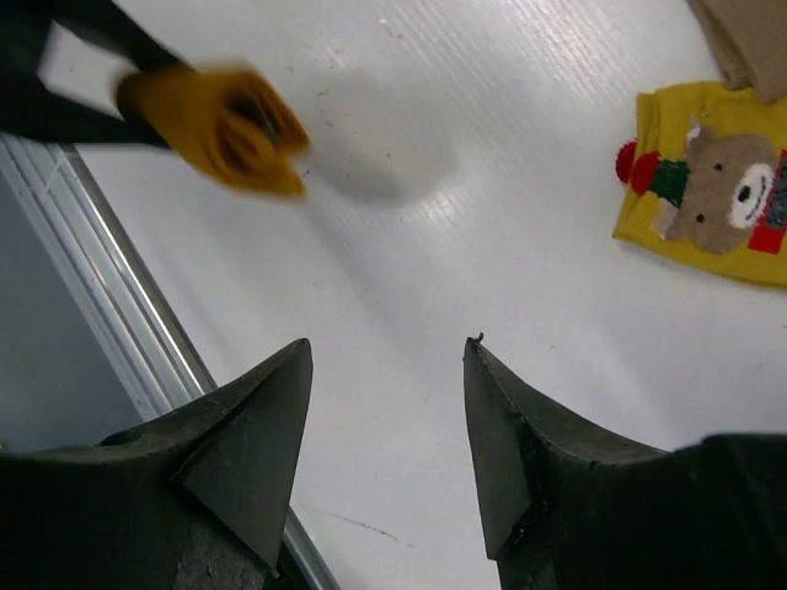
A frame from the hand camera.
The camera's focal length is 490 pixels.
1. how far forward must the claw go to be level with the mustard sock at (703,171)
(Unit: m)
0.098 m
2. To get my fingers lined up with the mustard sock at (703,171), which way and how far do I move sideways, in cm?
right by 13.9 cm
